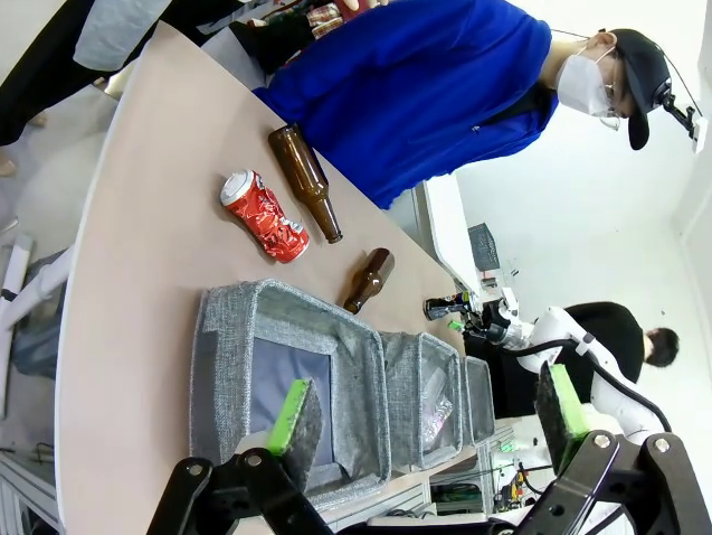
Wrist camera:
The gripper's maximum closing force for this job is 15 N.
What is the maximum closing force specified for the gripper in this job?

15 N

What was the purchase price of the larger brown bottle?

The photo cannot show that.

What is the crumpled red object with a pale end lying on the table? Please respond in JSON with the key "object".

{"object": "drink can"}

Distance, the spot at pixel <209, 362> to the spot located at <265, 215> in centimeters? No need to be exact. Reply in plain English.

Around 19 centimetres, point to point.

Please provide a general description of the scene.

The view is turned on its side and shows a pale table holding brown bottles, a crushed red can and a row of grey fabric bins. A person in a blue top, a dark cap and a face mask is beside the table, and another person in dark clothing is in the background. Parts of a gripper with green pads are visible in the foreground, and a white robotic arm is further away.

